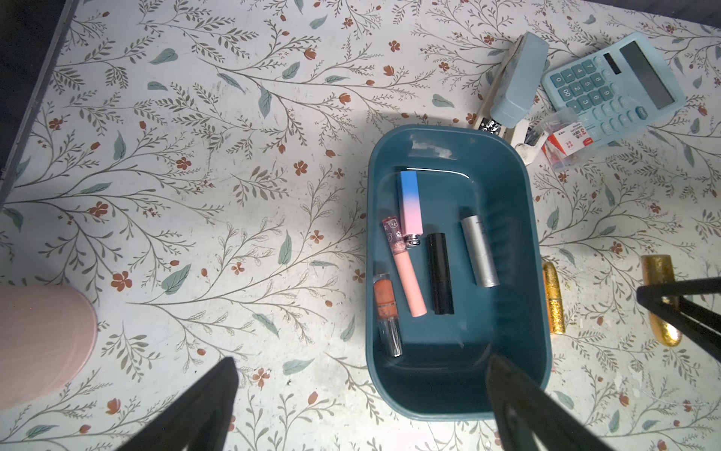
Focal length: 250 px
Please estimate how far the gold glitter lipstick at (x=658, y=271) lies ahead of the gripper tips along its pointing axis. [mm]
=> 109 mm
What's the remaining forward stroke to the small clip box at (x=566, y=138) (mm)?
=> 270 mm
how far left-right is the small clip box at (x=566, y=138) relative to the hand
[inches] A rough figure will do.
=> right by 10 in
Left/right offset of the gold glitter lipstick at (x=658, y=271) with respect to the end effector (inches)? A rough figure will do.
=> right by 10 in
